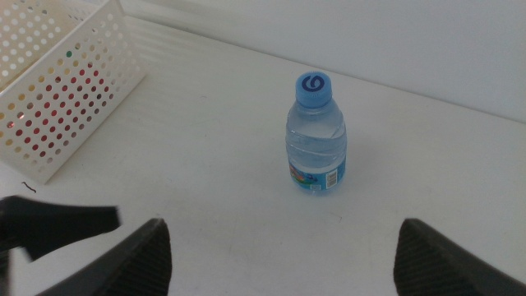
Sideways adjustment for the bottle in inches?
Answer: Right by 1.7 inches
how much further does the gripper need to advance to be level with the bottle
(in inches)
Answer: 9.1 inches
